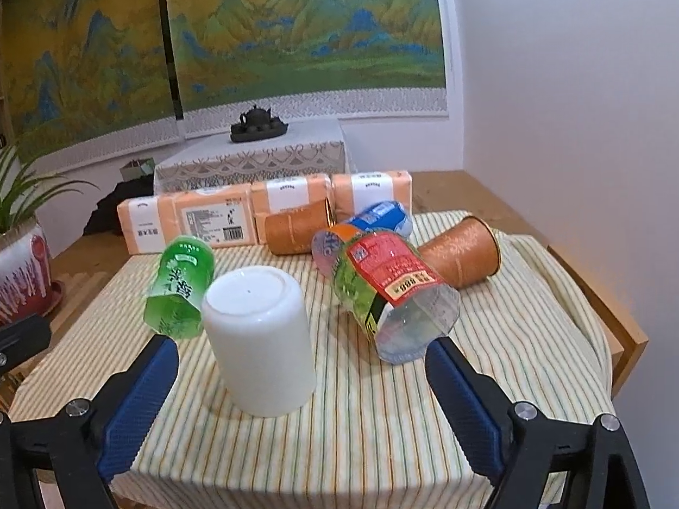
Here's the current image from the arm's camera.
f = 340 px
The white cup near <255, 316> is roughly 6.6 cm across.
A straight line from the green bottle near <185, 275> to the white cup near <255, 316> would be 15.6 cm long.
